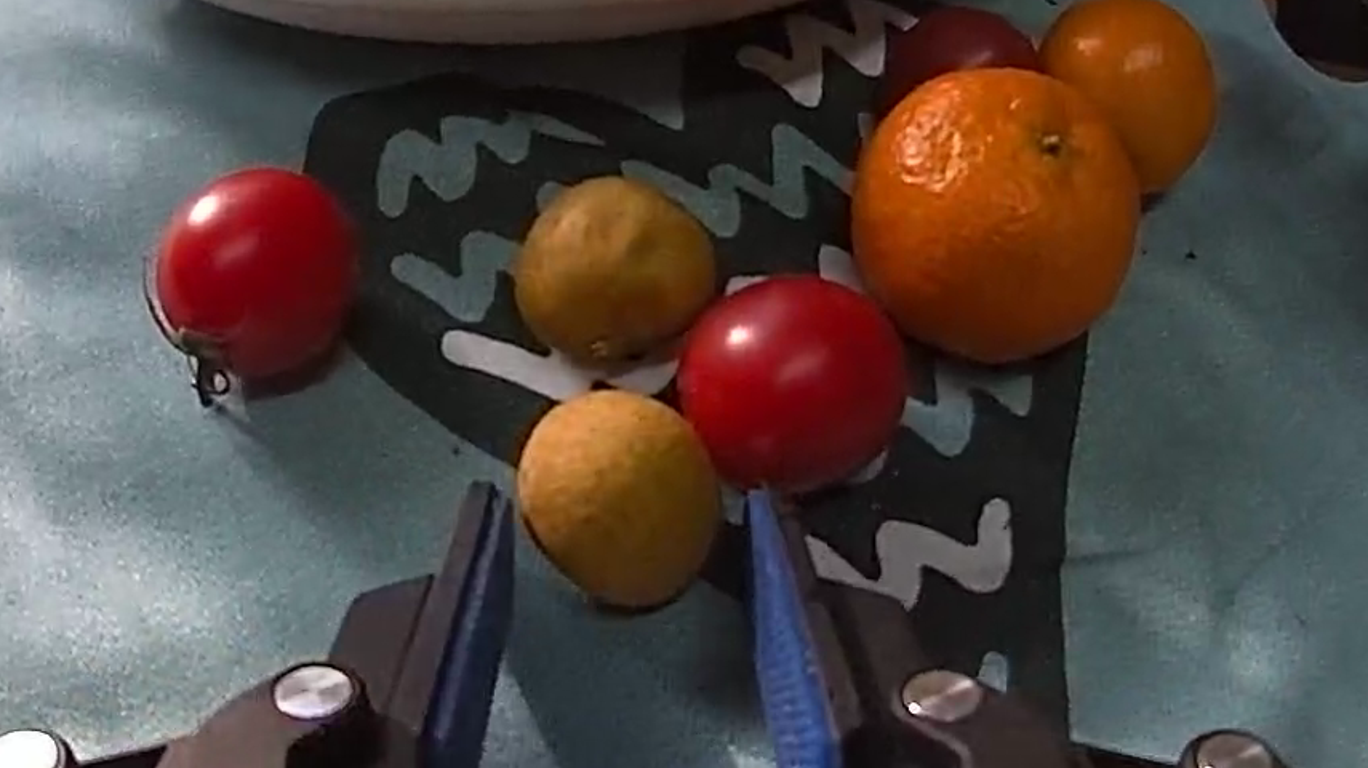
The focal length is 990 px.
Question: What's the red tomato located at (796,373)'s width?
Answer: I'd estimate 0.030m.

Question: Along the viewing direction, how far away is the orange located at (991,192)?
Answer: Roughly 0.129m from the viewpoint.

